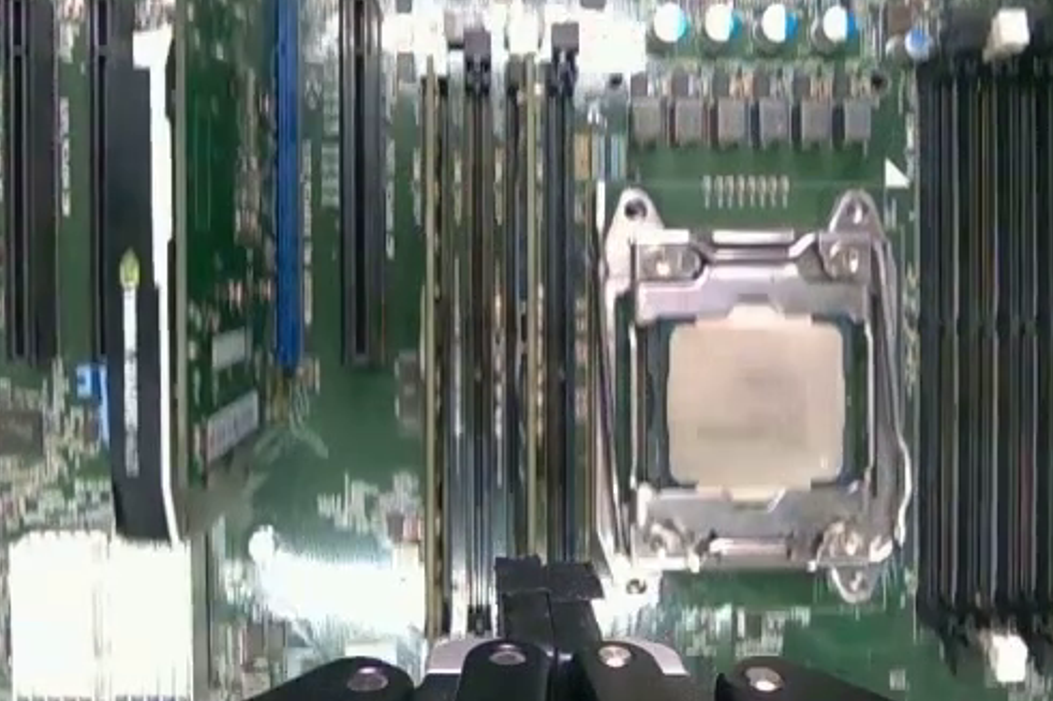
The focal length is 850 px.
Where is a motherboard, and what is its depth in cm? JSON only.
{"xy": [567, 166], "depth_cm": 21.0}
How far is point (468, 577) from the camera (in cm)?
21.0
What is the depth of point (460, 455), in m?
0.210
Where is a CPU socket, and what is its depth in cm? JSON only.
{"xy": [753, 449], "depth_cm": 20.6}
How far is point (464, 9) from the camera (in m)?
0.211
